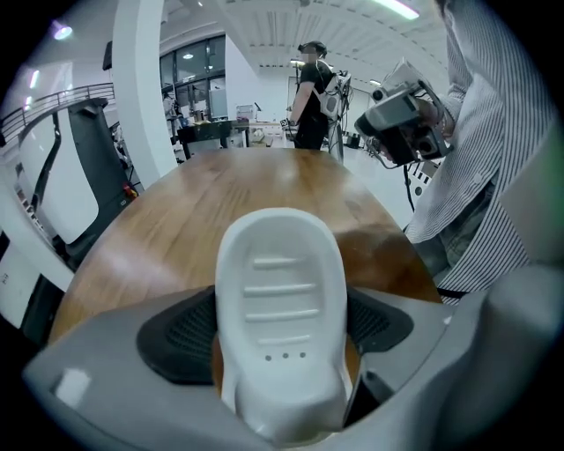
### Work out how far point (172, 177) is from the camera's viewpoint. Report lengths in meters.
The depth is 0.291 m.

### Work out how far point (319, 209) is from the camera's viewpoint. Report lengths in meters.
The depth is 0.212 m.

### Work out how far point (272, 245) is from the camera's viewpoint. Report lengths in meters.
The depth is 0.096 m.

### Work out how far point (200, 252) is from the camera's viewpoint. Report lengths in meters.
The depth is 0.136 m.

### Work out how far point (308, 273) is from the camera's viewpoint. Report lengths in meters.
The depth is 0.096 m.

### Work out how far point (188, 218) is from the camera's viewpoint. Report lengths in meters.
The depth is 0.175 m.

